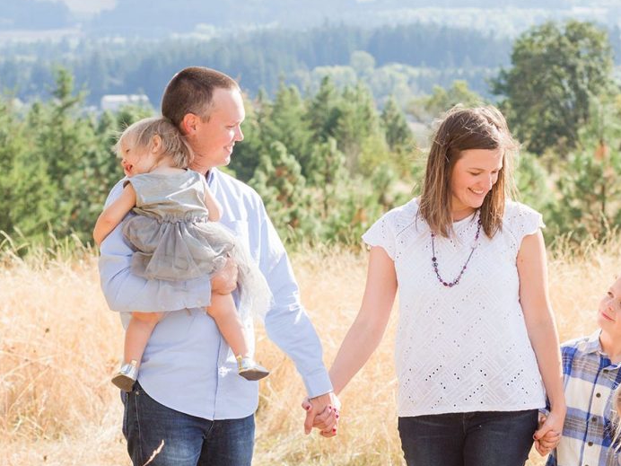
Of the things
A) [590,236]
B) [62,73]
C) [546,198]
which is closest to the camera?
[590,236]

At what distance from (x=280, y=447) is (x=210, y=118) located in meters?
3.40

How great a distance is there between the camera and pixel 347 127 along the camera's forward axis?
74.8m

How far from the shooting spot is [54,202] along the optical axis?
151 feet

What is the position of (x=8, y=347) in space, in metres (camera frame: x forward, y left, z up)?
(6.71, 1.60, -0.62)

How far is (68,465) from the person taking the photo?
579cm

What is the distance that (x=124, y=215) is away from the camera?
3025mm

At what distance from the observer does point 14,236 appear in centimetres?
3562

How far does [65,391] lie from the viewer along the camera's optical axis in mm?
6534

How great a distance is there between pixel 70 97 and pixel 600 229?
1842 inches

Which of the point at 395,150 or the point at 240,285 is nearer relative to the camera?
the point at 240,285

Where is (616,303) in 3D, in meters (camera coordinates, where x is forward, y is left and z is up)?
(3.06, -0.79, -0.18)

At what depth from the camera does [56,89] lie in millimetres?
56345

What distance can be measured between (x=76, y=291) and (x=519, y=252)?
493cm

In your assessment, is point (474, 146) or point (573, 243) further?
point (573, 243)

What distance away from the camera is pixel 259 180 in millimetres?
19457

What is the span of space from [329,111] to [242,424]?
244ft

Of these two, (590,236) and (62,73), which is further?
(62,73)

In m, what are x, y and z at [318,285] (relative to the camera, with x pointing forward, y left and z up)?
(8.06, -0.05, -0.34)

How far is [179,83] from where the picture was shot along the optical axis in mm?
3039

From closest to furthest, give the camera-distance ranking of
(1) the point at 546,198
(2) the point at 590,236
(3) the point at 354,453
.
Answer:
(3) the point at 354,453, (2) the point at 590,236, (1) the point at 546,198

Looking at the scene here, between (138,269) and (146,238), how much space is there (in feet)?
0.26

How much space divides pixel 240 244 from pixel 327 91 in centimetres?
7562
